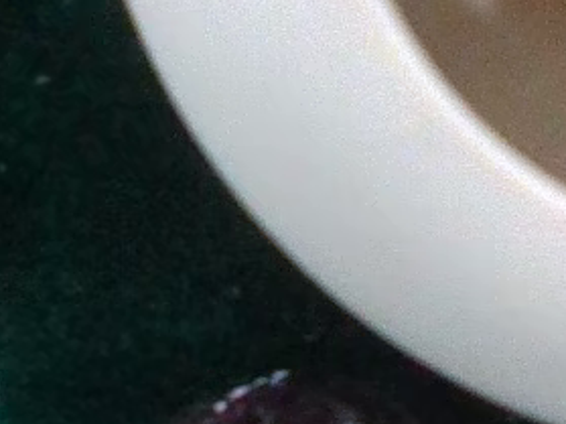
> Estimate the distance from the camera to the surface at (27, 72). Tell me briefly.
About 14.0 centimeters.
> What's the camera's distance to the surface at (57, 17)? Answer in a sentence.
The depth is 13.7 centimeters.
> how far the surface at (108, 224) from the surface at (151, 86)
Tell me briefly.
Best guess: 1.8 centimeters.
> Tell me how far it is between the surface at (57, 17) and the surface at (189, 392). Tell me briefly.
Roughly 4.7 centimeters.
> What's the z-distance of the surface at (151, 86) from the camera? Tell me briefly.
Maybe 13.7 centimeters.
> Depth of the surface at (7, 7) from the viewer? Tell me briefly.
Around 13.8 centimeters.
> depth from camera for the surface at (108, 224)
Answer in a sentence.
I'd say 14.4 centimeters.
